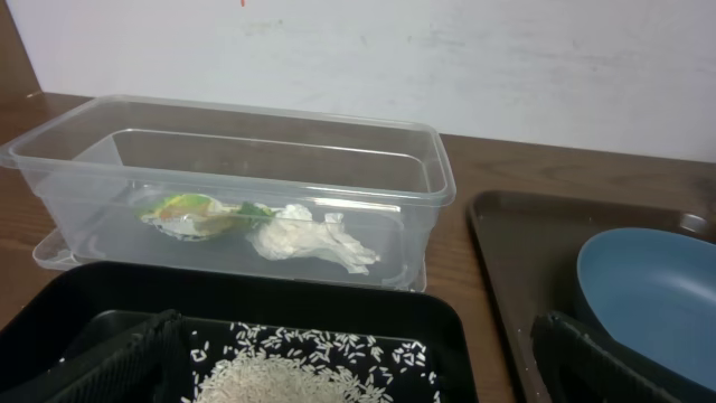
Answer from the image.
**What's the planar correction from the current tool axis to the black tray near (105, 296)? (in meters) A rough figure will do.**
The in-plane displacement from the gripper axis to the black tray near (105, 296) amounts to 0.18 meters left and 0.10 meters down.

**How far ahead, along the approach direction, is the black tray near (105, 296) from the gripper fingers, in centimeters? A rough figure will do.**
Around 13 centimeters forward.

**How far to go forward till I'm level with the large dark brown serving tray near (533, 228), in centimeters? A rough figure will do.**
The large dark brown serving tray near (533, 228): 27 centimeters.

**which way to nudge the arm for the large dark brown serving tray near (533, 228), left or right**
For the large dark brown serving tray near (533, 228), it's right.

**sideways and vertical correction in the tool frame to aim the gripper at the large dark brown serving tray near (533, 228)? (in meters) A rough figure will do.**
To center the large dark brown serving tray near (533, 228) on the tool axis, the gripper moves 0.18 meters right and 0.13 meters down.

